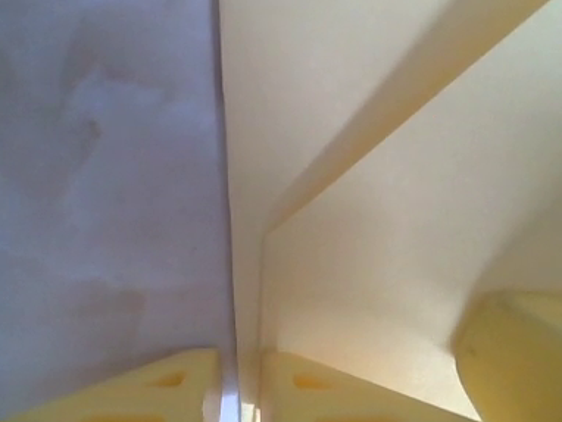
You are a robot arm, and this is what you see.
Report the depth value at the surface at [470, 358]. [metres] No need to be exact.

0.10

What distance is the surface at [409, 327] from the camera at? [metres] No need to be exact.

0.10

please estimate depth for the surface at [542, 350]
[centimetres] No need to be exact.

8

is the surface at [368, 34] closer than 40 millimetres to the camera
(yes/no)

no

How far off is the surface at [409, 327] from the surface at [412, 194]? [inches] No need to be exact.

1

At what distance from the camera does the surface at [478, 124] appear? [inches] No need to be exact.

3

